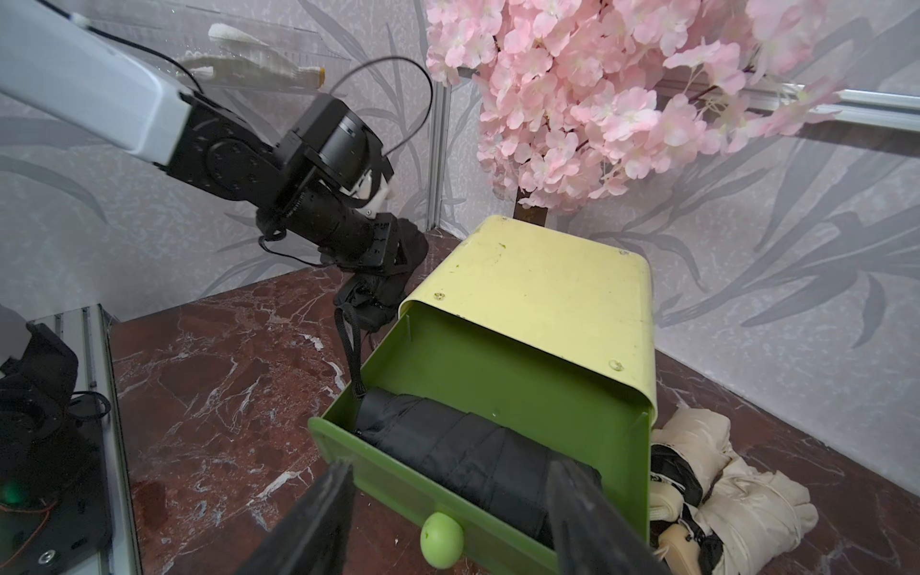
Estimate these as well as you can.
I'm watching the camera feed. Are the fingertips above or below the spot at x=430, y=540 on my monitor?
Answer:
above
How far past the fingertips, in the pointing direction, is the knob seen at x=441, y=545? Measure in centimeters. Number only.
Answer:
3.2
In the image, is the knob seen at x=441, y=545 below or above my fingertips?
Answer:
below
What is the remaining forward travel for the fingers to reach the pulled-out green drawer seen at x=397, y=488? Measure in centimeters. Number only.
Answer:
5.4
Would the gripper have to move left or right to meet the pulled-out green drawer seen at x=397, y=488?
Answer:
left
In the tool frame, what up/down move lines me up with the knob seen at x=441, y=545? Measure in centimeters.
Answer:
down by 9.6
